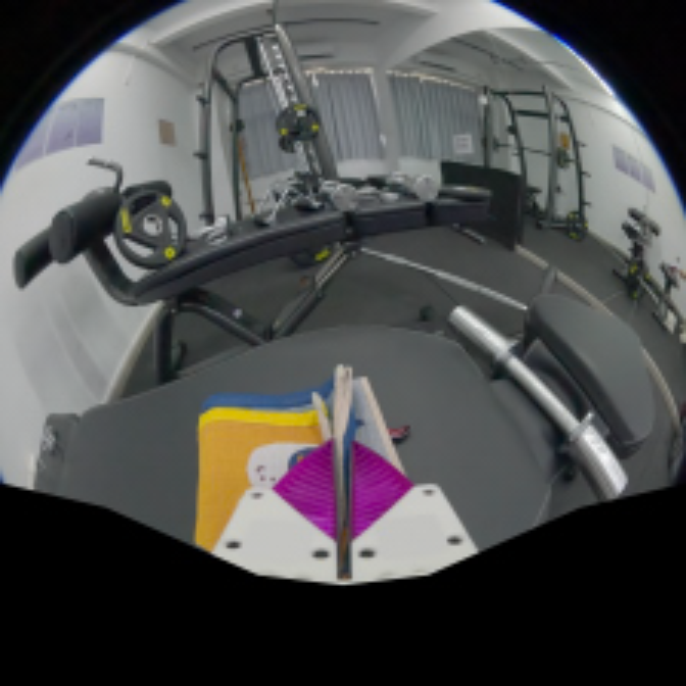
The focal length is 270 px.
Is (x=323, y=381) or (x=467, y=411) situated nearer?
(x=467, y=411)

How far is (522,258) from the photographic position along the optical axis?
5.791ft

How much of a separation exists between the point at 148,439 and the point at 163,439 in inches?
1.15

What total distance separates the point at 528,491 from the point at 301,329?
121.7cm

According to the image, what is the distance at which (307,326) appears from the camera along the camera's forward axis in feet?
4.332

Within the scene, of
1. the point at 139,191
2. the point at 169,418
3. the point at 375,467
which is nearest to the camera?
the point at 375,467

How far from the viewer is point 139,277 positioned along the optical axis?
4.751ft

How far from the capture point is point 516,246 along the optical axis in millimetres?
1858

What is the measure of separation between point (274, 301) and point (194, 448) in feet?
4.495

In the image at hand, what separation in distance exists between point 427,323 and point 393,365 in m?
0.997

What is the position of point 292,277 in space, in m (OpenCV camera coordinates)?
(-0.342, -0.438, 1.757)

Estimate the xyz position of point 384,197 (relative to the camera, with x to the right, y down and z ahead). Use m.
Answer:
(0.122, -0.427, 0.706)

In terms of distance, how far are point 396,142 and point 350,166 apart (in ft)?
3.074

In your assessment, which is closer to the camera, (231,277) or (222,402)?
(222,402)

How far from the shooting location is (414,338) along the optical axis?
332 mm

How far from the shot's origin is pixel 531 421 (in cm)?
27.7

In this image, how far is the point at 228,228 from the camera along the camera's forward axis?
65.6 cm

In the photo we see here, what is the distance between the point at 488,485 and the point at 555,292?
1.831 m

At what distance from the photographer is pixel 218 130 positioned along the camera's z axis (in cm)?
251.8

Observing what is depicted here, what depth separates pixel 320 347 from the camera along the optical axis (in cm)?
33.3

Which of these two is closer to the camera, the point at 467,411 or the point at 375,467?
the point at 375,467

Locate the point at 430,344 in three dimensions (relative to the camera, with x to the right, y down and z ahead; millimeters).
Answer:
(109, 3, 323)

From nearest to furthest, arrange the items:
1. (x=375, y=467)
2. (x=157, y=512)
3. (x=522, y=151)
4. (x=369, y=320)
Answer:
(x=375, y=467) < (x=157, y=512) < (x=369, y=320) < (x=522, y=151)
